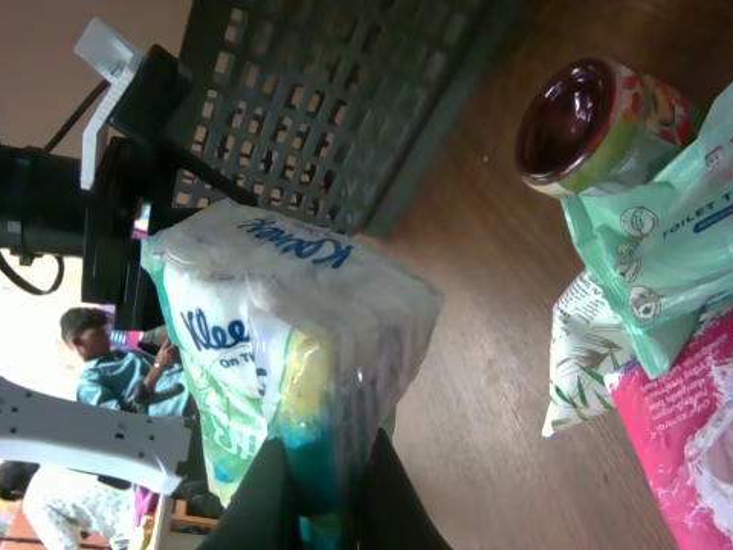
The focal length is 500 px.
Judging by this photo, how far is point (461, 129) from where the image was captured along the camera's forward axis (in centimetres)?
51.3

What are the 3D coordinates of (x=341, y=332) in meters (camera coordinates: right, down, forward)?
(-0.004, 0.009, 0.079)

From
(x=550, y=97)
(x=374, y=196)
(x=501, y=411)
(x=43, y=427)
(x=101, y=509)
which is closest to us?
(x=550, y=97)

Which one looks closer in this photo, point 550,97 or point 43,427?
point 550,97

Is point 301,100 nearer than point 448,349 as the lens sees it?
No

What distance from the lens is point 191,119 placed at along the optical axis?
0.448 metres

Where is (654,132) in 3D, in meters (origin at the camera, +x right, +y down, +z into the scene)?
(0.125, -0.062, 0.226)

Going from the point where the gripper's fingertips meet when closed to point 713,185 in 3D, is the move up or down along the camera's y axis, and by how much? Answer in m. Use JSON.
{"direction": "up", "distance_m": 0.065}

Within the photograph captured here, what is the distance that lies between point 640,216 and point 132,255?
0.773ft

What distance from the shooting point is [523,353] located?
34.7 cm

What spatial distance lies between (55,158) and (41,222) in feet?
0.131

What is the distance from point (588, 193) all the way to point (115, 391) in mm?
2253

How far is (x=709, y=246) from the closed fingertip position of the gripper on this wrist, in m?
0.147

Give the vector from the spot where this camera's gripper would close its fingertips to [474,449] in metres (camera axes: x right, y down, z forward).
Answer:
(0.085, 0.091, 0.269)

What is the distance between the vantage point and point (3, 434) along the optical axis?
39.3cm

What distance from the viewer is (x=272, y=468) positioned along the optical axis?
75 millimetres

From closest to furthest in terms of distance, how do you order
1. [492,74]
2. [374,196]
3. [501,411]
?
[501,411], [492,74], [374,196]

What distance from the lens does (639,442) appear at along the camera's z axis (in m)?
0.204

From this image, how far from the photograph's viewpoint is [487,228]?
1.394ft

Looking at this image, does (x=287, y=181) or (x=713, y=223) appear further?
(x=287, y=181)

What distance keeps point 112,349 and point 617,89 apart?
8.452ft

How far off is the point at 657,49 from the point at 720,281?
0.217 meters

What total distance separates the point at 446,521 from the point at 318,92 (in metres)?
0.378

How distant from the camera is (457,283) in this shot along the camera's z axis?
441mm

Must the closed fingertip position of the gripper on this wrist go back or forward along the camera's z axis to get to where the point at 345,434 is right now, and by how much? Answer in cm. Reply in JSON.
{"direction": "back", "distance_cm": 1.7}

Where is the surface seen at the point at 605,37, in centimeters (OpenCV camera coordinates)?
(16.7, -16.7, 36.2)

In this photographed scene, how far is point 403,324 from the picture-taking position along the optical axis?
3.50 inches
